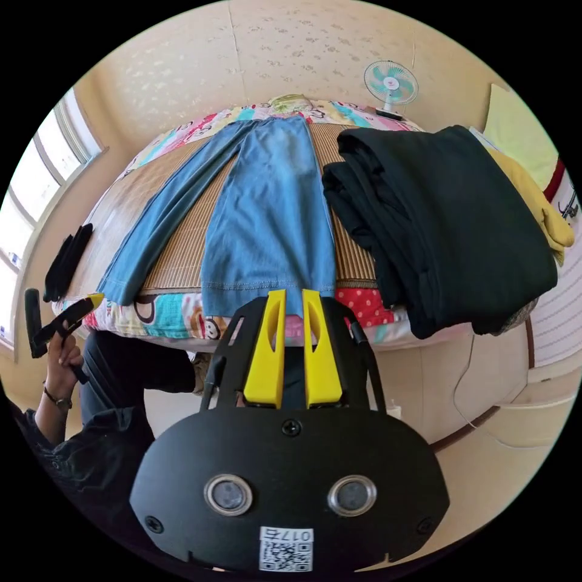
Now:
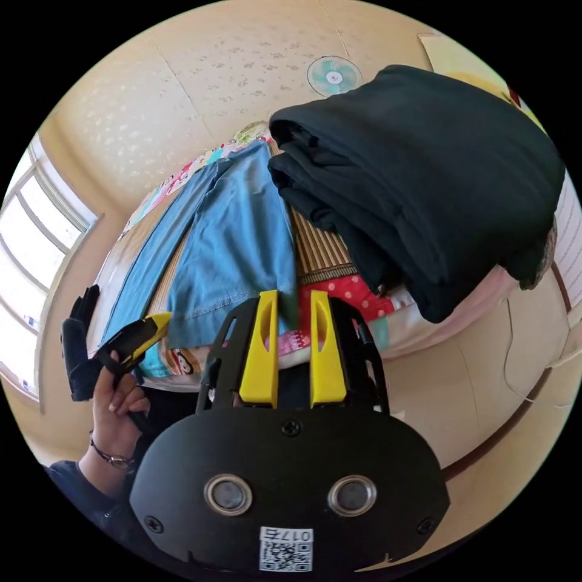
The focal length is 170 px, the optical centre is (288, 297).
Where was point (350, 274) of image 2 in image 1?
[372, 287]
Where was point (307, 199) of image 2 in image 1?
[353, 214]
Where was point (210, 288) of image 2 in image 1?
[256, 266]
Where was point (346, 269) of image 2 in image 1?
[370, 283]
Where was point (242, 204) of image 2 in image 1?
[285, 186]
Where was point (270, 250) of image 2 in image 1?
[314, 248]
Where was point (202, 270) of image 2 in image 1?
[243, 244]
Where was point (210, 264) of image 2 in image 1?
[252, 241]
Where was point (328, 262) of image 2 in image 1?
[359, 273]
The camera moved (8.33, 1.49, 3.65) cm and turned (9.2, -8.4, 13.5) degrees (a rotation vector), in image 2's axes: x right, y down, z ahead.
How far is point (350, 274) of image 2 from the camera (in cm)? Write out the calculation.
In image 1: (372, 287)
Lens distortion: too large to triangulate
Depth by eye ≈ 17.4 cm
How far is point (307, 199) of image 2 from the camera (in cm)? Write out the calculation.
In image 1: (353, 214)
Lens distortion: too large to triangulate
Depth by eye ≈ 21.2 cm
